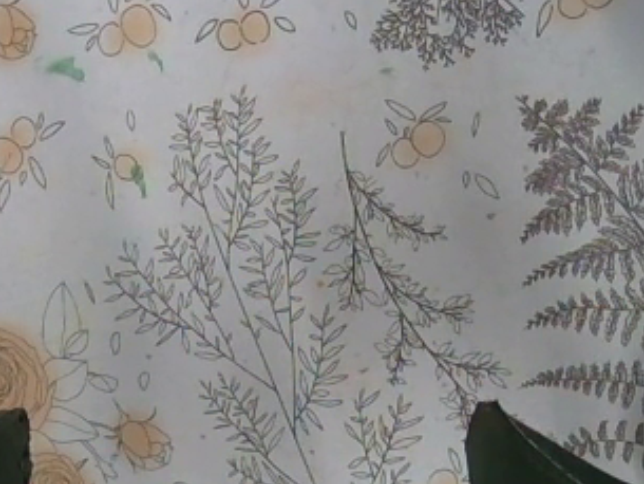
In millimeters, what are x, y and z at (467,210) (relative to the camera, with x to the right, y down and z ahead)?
(42, -9, 248)

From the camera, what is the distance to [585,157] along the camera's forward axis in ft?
0.795

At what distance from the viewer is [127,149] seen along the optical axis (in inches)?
10.30

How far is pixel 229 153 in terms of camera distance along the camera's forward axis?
0.844 feet

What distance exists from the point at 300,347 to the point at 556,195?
0.088 meters

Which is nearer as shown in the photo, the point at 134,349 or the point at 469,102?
the point at 469,102

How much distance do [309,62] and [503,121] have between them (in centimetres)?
5.9

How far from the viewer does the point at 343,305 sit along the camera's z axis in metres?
0.256

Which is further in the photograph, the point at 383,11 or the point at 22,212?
the point at 22,212

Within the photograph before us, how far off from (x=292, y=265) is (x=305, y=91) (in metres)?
0.052

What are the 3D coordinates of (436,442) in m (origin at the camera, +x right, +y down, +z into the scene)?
(0.035, 0.062, 0.255)

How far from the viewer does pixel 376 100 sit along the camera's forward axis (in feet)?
0.818

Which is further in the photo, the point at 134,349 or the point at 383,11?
the point at 134,349

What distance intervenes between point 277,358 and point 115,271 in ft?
0.196

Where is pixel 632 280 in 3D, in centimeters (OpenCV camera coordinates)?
(8.8, 1.1, 24.3)

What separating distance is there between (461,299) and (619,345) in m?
0.047

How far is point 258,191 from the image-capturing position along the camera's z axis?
25.7 centimetres

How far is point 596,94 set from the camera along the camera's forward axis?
0.241m

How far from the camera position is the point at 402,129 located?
249mm

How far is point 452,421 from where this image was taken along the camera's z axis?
0.833 feet

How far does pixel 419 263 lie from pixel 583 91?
0.066 metres
